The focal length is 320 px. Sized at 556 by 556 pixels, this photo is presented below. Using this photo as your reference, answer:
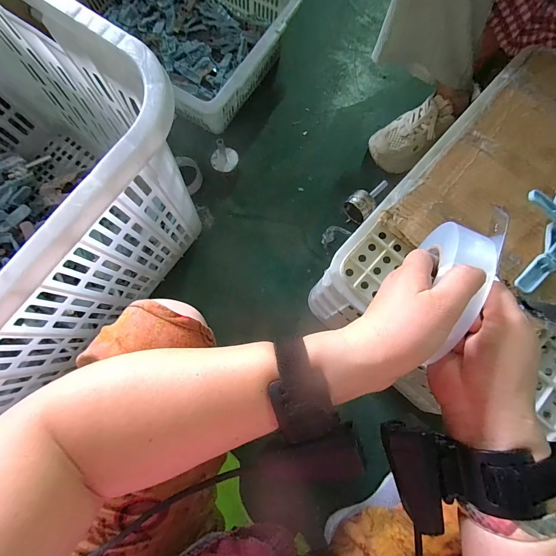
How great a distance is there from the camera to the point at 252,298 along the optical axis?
69.4 cm

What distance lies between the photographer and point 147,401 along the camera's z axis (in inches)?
7.36

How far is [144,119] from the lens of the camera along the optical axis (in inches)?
12.93

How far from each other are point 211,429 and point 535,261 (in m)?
0.43

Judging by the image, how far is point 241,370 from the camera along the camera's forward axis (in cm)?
19.6

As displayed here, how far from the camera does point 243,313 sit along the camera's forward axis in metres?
0.68

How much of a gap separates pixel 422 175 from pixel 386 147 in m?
0.30

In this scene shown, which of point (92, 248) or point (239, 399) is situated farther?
point (92, 248)

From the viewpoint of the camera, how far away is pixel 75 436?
0.18m

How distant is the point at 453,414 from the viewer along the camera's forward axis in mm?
219

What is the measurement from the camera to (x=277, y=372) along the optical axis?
196 mm

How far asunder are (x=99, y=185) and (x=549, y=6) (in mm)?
862

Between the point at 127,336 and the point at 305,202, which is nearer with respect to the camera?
the point at 127,336

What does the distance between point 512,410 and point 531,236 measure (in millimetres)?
318

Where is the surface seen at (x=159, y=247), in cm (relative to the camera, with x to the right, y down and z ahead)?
(-21.0, -5.3, 56.2)

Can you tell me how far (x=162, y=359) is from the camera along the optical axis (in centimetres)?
20.7

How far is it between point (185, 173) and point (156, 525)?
64.1 cm

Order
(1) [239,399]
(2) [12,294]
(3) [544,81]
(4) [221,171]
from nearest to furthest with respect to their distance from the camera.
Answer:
(1) [239,399] → (2) [12,294] → (3) [544,81] → (4) [221,171]

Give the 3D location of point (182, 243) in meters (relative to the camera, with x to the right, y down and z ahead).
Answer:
(-0.197, -0.072, 0.660)

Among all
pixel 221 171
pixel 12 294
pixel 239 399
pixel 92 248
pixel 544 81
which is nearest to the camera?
pixel 239 399

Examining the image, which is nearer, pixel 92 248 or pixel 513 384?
pixel 513 384

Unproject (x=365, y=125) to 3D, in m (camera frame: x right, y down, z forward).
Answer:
(0.219, -0.381, 0.795)

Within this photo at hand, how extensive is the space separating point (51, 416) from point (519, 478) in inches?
10.78
